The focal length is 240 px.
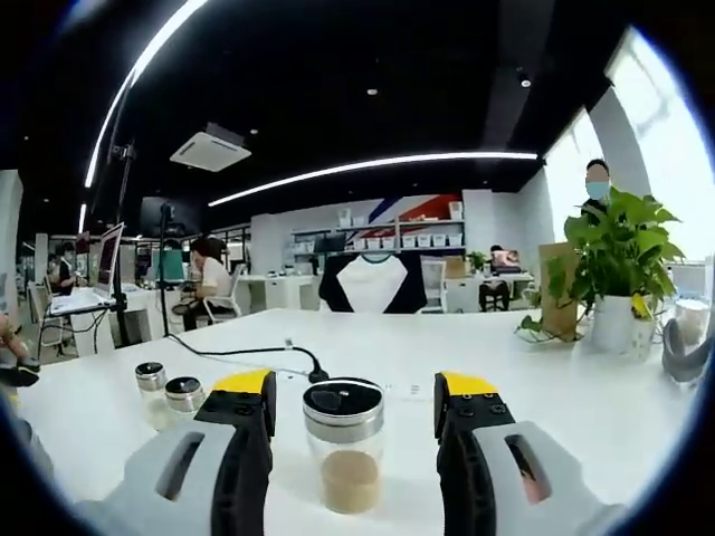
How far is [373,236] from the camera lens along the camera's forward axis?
16.398 ft

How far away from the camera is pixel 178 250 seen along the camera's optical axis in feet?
4.82

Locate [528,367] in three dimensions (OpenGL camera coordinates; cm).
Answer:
(32.3, -18.6, -32.1)

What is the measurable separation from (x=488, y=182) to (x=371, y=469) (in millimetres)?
5393

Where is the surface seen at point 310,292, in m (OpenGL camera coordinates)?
(-0.748, -0.403, -3.880)

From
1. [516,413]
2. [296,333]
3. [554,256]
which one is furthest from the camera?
[296,333]

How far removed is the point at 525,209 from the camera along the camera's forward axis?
3639 mm

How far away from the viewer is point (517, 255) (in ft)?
8.06

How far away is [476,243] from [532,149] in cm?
220.5

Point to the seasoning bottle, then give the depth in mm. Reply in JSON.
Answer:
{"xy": [345, 444], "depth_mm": 115}

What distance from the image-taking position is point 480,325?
2.094ft

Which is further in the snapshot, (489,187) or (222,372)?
(489,187)

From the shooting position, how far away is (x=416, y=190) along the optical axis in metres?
4.78

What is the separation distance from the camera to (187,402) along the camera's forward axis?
0.16 m

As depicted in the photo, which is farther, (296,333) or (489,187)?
(489,187)

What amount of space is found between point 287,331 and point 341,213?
4.57 m

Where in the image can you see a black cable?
(240, 352)

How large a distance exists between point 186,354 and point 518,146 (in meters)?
4.26

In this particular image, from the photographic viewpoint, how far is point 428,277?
7.658 feet
